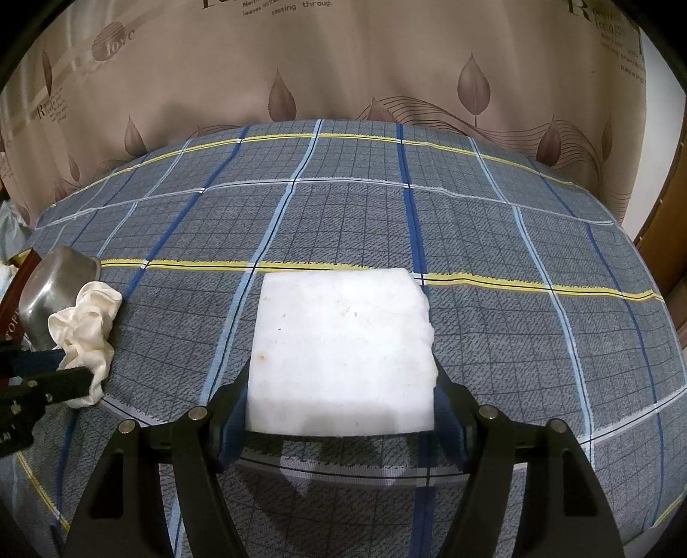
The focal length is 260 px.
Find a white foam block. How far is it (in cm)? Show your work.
Position in the image: (342, 361)
Endpoints: (251, 355), (431, 350)
Apparent span = √((431 − 251)² + (355 − 350)²) = 180 px
Physical span ≈ 6.9 cm
Depth = focal length × physical span ÷ apparent span = 260 × 6.9 ÷ 180 = 10.0 cm
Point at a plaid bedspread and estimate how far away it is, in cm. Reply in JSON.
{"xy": [549, 316], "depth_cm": 13.3}
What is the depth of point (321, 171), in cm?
23.8
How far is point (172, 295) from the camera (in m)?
0.15
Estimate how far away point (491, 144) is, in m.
0.30
